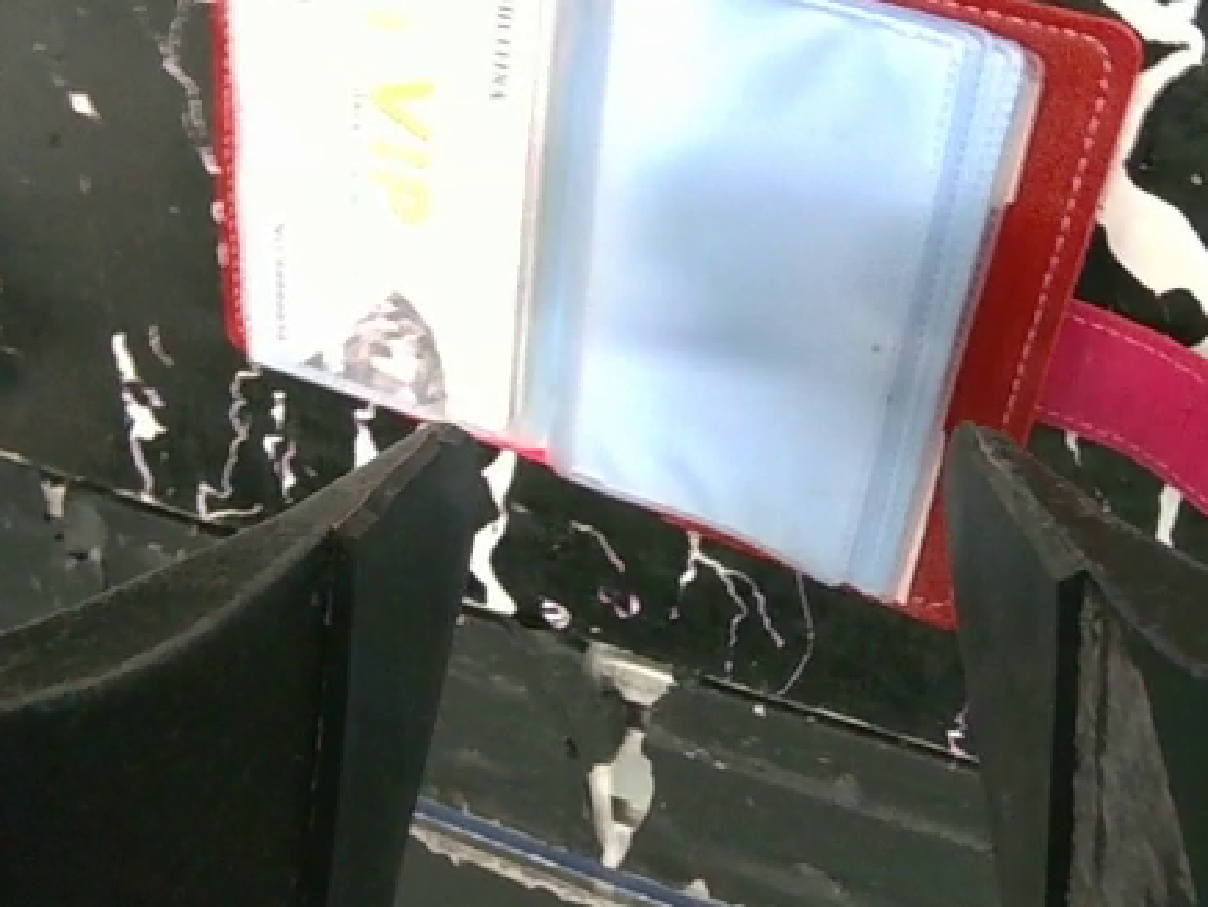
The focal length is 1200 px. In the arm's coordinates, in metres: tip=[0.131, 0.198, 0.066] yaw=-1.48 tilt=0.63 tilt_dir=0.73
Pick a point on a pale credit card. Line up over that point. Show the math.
Pale credit card: at (380, 189)
Where the gripper would land: (819, 332)
Gap right in the image ≈ -0.082 m
Gap up in the image ≈ 0.013 m
Image right, in the arm's axes = (cos(yaw), sin(yaw)) = (cos(-1.48), sin(-1.48)) = (0.091, -0.996)
Image up, in the arm's axes = (-sin(yaw), cos(yaw)) = (0.996, 0.091)
Move = gap right · image right + gap up · image up = -0.082 · (0.091, -0.996) + 0.013 · (0.996, 0.091) = (0.005, 0.083) m
New position = tip + move = (0.131, 0.198) + (0.005, 0.083) = (0.136, 0.281) m
Length of the move = √(0.005² + 0.083²) = 0.083 m
Already lined up (within 0.02 m)? 0.083 ≥ 0.02, so no
